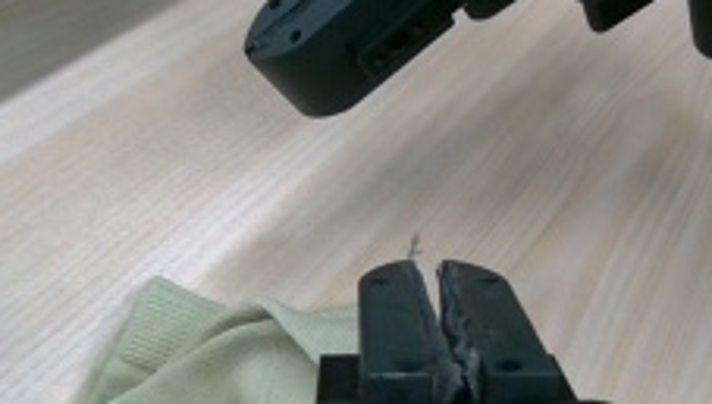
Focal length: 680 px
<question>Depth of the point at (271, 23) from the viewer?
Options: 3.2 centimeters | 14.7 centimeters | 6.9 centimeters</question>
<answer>14.7 centimeters</answer>
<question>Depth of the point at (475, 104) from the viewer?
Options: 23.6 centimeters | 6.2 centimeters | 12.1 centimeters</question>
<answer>23.6 centimeters</answer>
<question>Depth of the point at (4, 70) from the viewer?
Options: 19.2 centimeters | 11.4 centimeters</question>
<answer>19.2 centimeters</answer>
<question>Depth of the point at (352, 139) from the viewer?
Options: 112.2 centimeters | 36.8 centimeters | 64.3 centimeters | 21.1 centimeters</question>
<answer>21.1 centimeters</answer>
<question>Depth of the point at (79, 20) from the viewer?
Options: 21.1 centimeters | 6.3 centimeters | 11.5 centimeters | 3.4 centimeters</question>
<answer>21.1 centimeters</answer>
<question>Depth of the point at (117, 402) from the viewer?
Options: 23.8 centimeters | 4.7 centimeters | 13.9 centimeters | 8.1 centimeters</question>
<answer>13.9 centimeters</answer>
